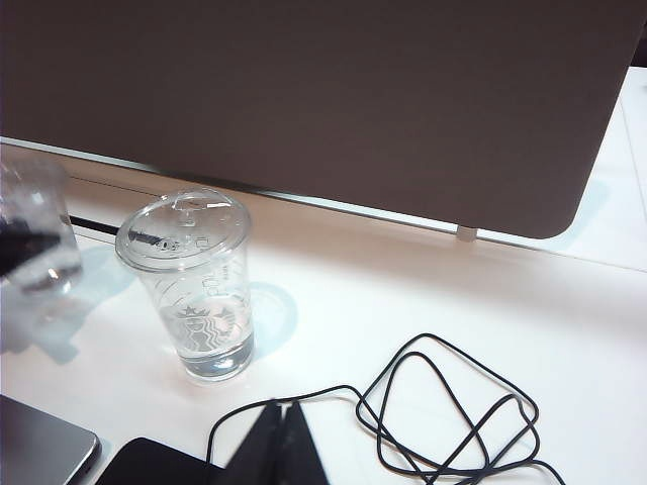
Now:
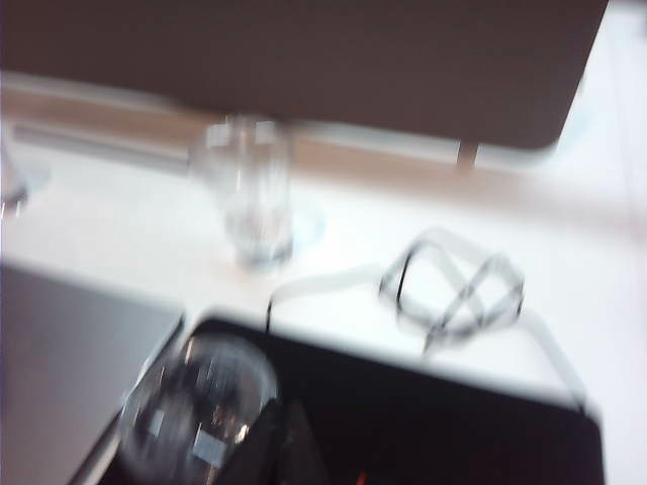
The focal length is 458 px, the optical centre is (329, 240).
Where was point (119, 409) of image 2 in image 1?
out of view
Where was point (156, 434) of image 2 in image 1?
out of view
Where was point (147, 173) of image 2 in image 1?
[99, 252]
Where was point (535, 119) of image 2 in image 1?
[543, 199]
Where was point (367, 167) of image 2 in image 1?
[351, 248]
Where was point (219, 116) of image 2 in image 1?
[192, 188]
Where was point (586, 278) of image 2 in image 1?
[620, 399]
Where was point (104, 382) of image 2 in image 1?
out of view
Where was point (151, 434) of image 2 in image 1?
out of view
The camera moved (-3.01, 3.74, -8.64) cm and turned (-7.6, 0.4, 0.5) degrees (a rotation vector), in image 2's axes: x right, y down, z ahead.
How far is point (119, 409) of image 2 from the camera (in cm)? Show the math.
Match in image 1: out of view, so can't triangulate
Estimated depth ≈ 38.0 cm
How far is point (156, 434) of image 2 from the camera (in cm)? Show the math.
Match in image 1: out of view, so can't triangulate
Estimated depth ≈ 27.4 cm
